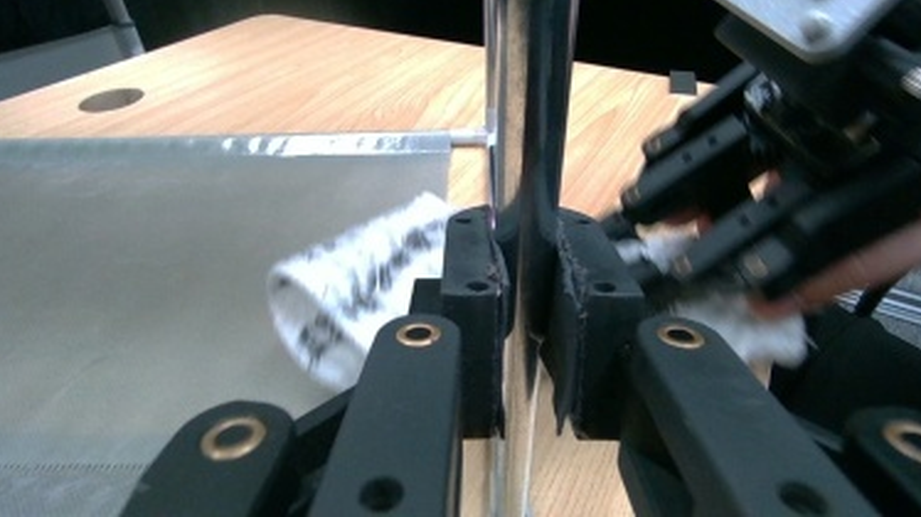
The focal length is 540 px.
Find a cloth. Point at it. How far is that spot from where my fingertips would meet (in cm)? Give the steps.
Where the fingertips would meet: at (511, 257), depth ≈ 11.4 cm
Cloth: at (341, 289), depth ≈ 18.7 cm
Ahead = object depth - fingertip depth = 18.7 - 11.4 = 7.3 cm
Right of the fingertips ≈ -5.3 cm
Down from the fingertips ≈ 1.6 cm
Straight-line distance = √(ahead² + right² + down²) = √(7.3² + (-5.3)² + 1.6²) = 9.2 cm
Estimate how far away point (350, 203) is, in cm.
31.6
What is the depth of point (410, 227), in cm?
21.0
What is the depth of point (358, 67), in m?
0.496
